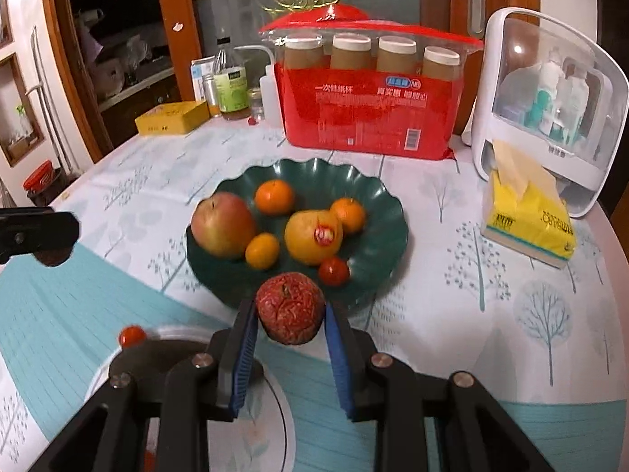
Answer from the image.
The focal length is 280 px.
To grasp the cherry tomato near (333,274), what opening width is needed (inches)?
1.1
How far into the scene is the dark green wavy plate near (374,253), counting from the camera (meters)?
0.278
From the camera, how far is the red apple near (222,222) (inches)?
10.2
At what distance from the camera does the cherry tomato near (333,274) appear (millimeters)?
245
